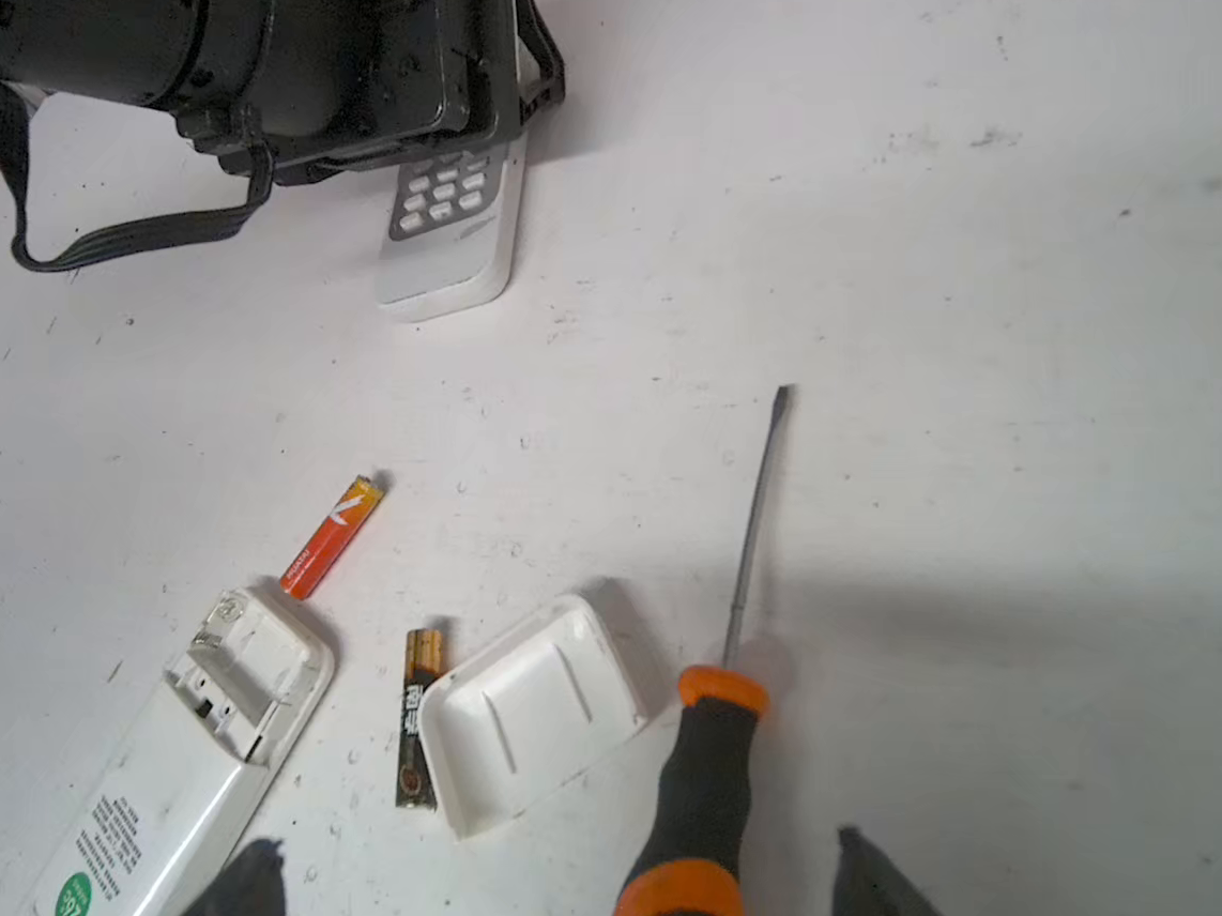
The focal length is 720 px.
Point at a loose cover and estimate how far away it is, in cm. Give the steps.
Position in the image: (532, 710)
Edges: (433, 775), (616, 655)
Span in pixels = sqrt((616 - 433)**2 + (775 - 655)**2) = 219 px
Physical span ~ 5.5 cm
Distance = focal length * physical span / span in pixels = 720 * 5.5 / 219 = 18.1 cm
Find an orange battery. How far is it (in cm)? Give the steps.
Position in the image: (331, 538)
Edges: (290, 595), (376, 479)
Span in pixels = sqrt((376 - 290)**2 + (595 - 479)**2) = 144 px
Physical span ~ 4.5 cm
Distance = focal length * physical span / span in pixels = 720 * 4.5 / 144 = 22.5 cm
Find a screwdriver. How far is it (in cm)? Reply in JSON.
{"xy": [682, 899], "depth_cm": 13.5}
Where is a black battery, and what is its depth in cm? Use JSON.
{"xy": [416, 720], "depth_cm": 19.0}
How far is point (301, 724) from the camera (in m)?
0.216
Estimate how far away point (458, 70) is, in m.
0.216
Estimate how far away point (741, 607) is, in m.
0.171
